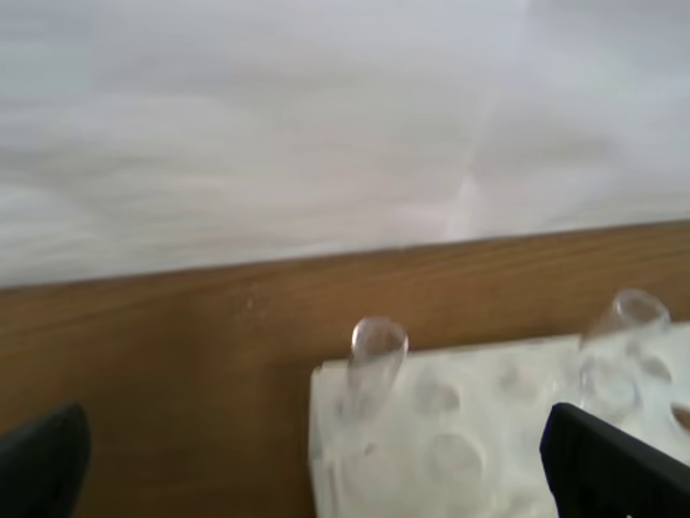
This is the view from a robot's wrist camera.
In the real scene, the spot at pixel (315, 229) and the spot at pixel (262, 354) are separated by 94 mm, point to point.
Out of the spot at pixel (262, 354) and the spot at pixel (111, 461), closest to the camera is the spot at pixel (111, 461).
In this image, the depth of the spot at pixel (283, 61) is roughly 234 mm.
